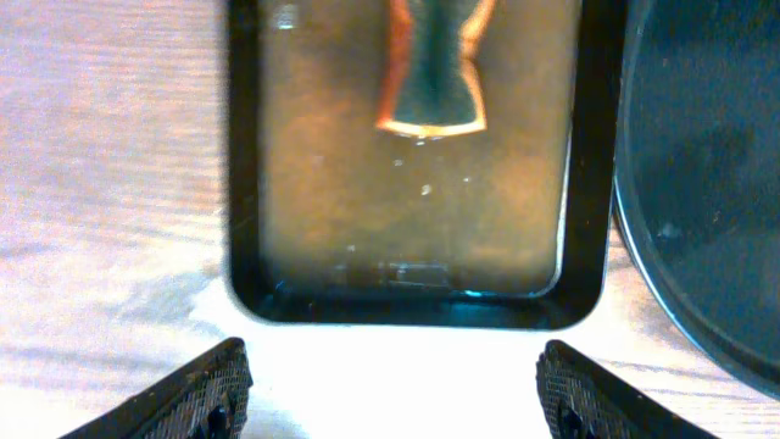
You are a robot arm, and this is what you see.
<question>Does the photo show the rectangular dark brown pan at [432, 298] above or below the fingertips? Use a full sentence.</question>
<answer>The rectangular dark brown pan at [432, 298] appears above the fingertips in the photo.</answer>
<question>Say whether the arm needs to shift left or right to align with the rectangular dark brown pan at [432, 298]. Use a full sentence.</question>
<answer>With the gripper as reference, the rectangular dark brown pan sits to the right.</answer>
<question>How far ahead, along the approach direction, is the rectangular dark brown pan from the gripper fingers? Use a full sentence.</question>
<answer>Projected onto the approach axis, the distance from the fingertips to the rectangular dark brown pan comes to 120 mm.</answer>
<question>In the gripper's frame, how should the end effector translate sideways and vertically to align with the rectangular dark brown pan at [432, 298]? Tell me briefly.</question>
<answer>It's 24 mm to the right and 73 mm down.</answer>
